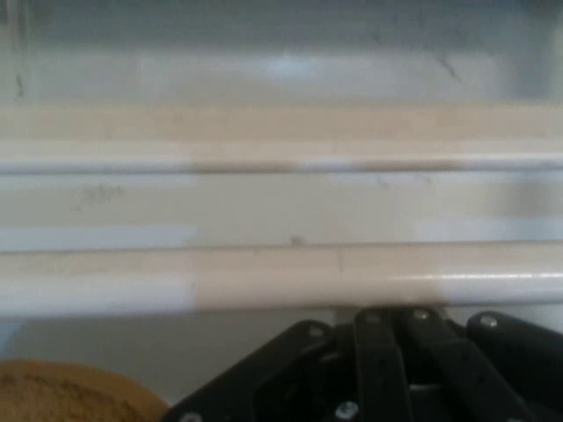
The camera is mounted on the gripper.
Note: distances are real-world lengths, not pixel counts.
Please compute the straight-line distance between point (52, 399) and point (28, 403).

0.3 in.

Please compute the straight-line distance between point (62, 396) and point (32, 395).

0.4 in.

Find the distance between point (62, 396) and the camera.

7.1 in.

